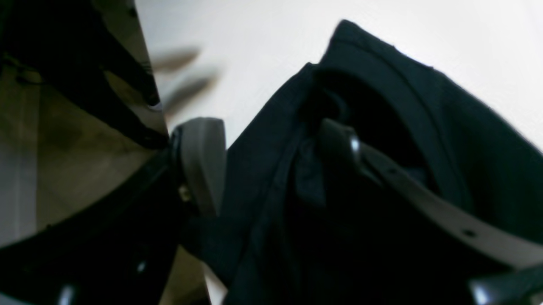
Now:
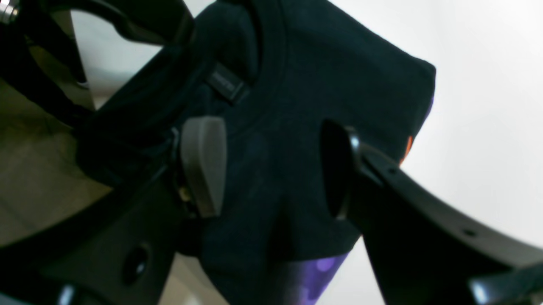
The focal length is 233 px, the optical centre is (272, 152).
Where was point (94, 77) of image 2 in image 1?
hidden
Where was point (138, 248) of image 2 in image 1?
on the gripper
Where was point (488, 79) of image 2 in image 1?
out of view
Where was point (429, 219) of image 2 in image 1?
on the gripper
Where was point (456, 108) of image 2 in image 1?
out of view
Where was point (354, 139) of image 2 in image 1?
on the gripper
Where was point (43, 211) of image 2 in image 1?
hidden
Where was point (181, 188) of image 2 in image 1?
on the gripper
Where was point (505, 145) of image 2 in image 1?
out of view
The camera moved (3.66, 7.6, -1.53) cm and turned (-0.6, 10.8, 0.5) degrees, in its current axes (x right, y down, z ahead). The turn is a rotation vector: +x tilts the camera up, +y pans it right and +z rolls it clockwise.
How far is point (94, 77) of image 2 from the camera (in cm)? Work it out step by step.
Same point in image 1: hidden, so can't triangulate
Depth ≈ 22.3 cm
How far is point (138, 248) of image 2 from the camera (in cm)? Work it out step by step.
Same point in image 1: it moves with the camera, so can't triangulate
Depth ≈ 6.5 cm
